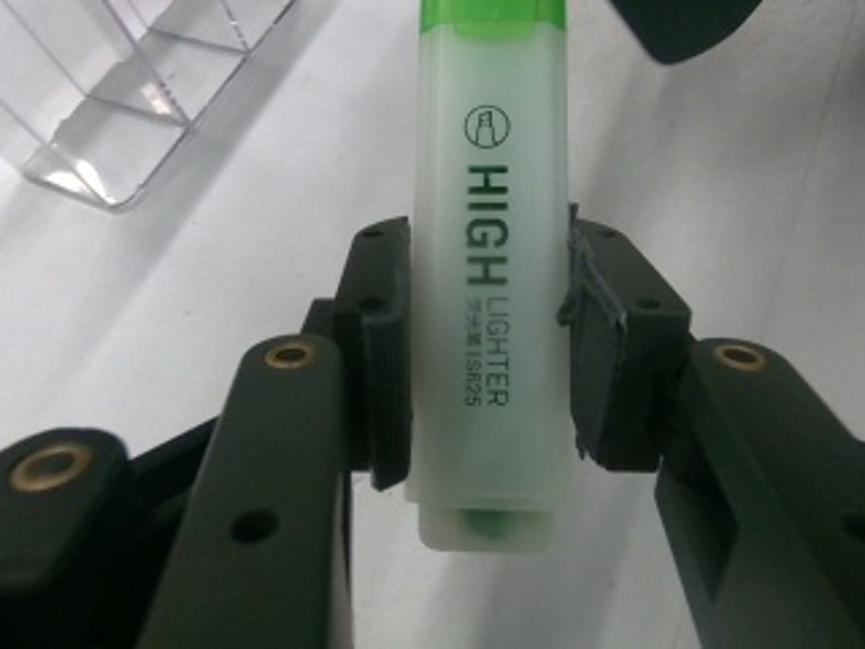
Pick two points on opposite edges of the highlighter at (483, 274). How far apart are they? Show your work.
Physical size ≈ 2.1 cm
Edges: (414, 274), (565, 276)
Size in pixels = √((565 − 414)² + (276 − 274)²) = 151 px
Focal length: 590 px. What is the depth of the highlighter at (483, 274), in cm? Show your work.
Depth = focal length × physical size / size in pixels = 590 × 2.1 / 151 = 8.2 cm
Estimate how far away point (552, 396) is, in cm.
8.1
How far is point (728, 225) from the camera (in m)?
0.175
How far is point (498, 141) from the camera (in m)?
0.084
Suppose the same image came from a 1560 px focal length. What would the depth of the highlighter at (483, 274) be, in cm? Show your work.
Depth = focal length × physical size / size in pixels = 1560 × 2.1 / 151 = 21.7 cm
